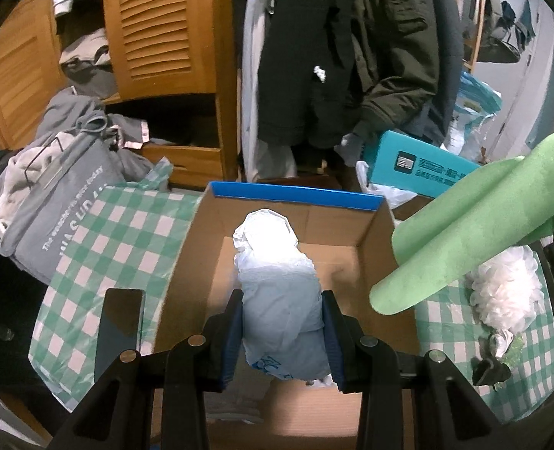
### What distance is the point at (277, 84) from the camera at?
Looks like 47.1 cm.

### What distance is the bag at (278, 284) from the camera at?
Looks like 10.5 cm.

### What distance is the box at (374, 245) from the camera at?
Looks like 29.0 cm.

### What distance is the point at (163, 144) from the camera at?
Looks like 81.4 cm.

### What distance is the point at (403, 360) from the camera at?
Looks like 6.5 cm.

